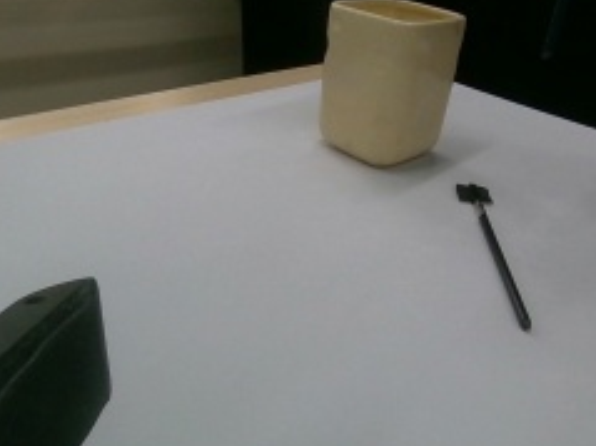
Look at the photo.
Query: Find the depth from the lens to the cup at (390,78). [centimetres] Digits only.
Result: 38.2
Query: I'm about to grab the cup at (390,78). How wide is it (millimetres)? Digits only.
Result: 97
